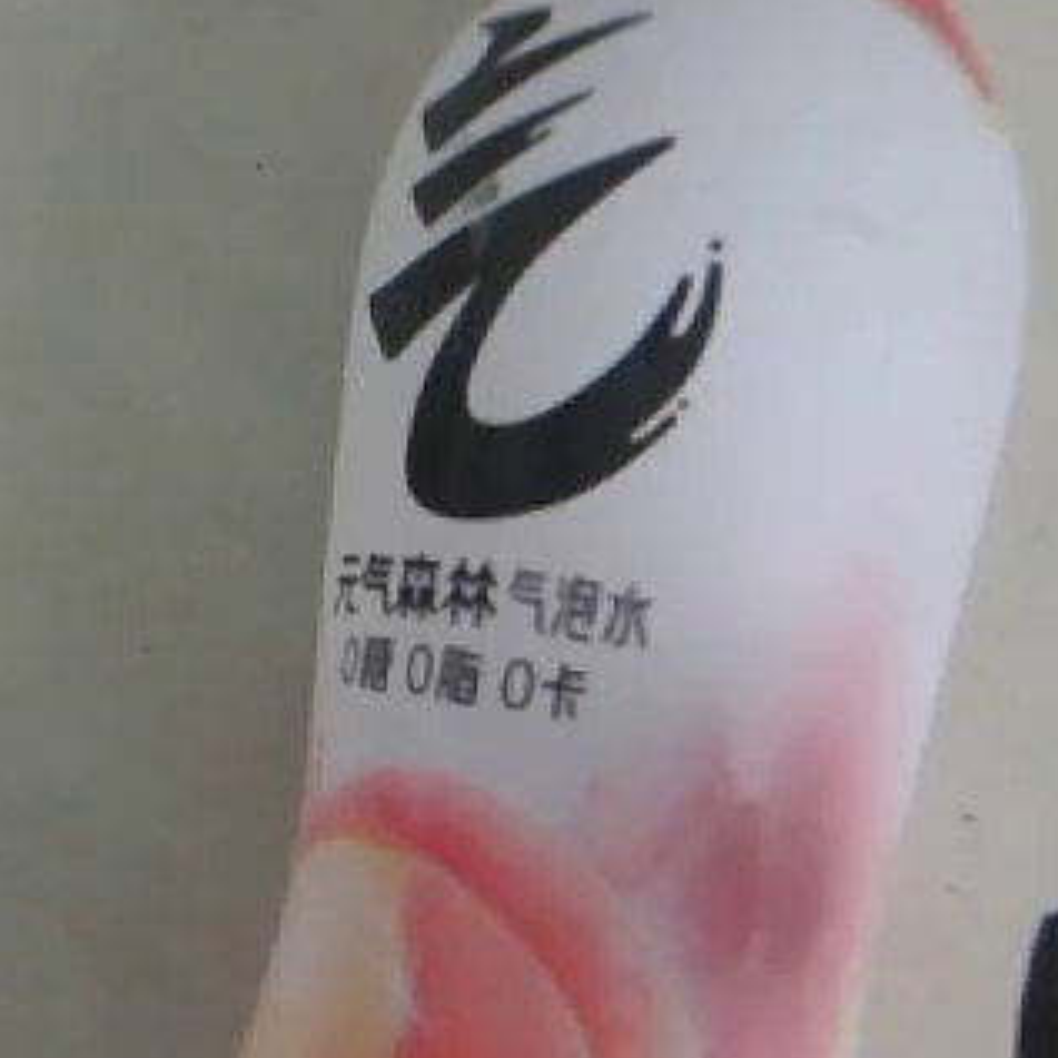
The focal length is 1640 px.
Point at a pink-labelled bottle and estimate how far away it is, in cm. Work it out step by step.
Pixel: (682, 372)
Edges: (321, 605), (936, 692)
Size in the image = √((936 - 321)² + (692 - 605)²) = 621 px
True size ≈ 5.6 cm
Depth = focal length · true size / size in the image = 1640 · 5.6 / 621 = 14.8 cm
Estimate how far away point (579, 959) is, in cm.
13.2
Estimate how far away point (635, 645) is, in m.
0.14
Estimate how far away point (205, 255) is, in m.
0.20
